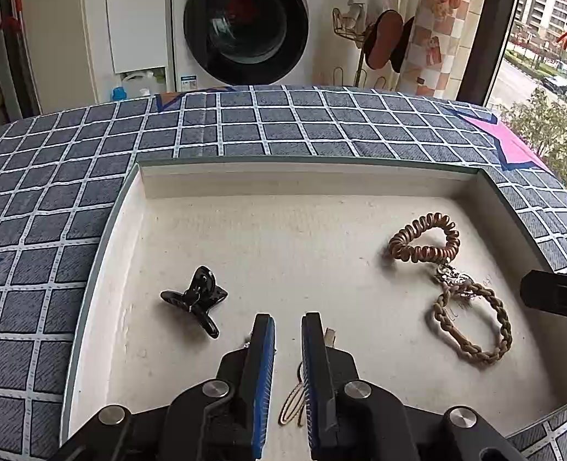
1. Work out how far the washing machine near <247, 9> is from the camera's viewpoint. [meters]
1.027 metres.
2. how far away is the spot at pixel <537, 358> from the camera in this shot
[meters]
0.168 metres.
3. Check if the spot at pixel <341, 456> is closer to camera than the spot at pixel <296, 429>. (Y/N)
Y.
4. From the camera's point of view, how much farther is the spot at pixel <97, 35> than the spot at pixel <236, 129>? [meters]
0.598 metres.
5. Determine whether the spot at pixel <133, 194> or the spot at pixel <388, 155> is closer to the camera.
The spot at pixel <133, 194>.
